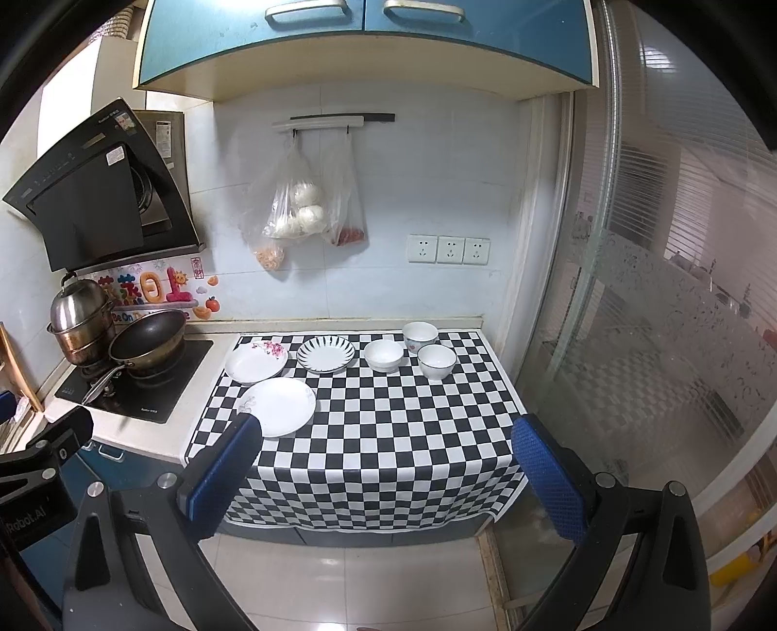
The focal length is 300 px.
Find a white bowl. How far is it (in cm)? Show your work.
Position in the image: (435, 360)
Opposite edges: (419, 362), (455, 362)
Span in pixels = 455 - 419 = 36 px
Real span ~ 11.8 cm
Distance = focal length * real span / span in pixels = 300 * 11.8 / 36 = 98.3 cm
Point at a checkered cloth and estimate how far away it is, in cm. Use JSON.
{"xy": [397, 450], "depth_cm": 72.1}
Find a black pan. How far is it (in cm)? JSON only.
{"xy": [152, 338], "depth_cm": 91.2}
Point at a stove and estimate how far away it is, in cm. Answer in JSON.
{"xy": [149, 397], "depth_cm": 76.8}
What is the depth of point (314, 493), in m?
0.688
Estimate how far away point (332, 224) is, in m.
0.871
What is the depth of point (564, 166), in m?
0.662
